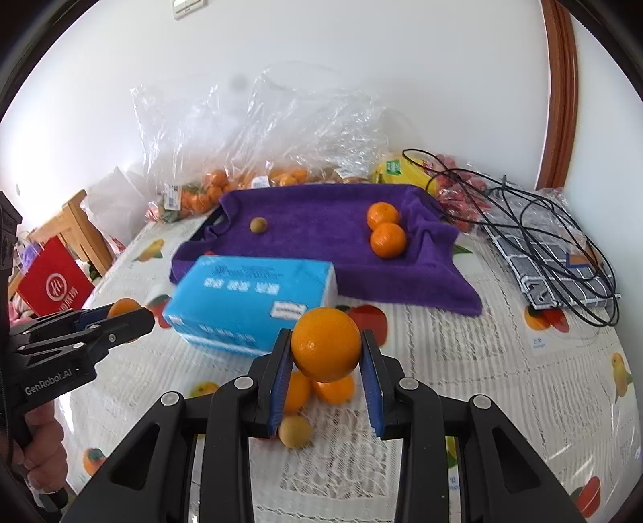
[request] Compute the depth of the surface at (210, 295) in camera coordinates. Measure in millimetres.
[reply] 206
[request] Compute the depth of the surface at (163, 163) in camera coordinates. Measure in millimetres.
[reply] 354
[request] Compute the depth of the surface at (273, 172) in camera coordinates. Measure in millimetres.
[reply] 416
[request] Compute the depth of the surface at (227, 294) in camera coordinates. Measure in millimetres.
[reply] 205
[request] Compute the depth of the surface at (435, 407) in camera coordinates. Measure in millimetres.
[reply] 64
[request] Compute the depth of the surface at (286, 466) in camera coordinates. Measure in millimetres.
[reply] 146
